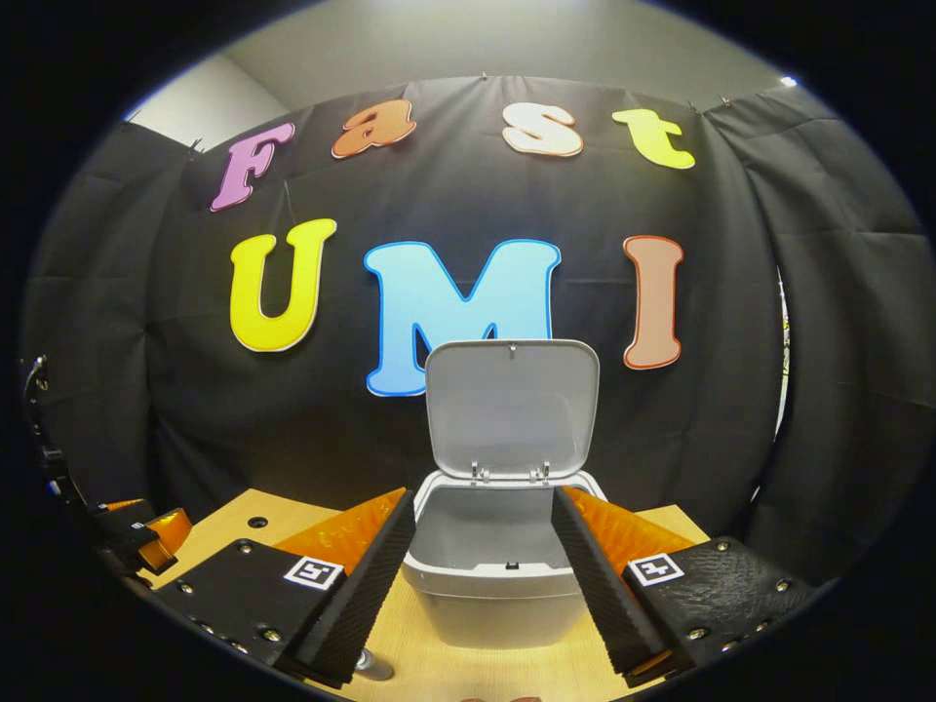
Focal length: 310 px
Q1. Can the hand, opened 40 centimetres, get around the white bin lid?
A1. Yes

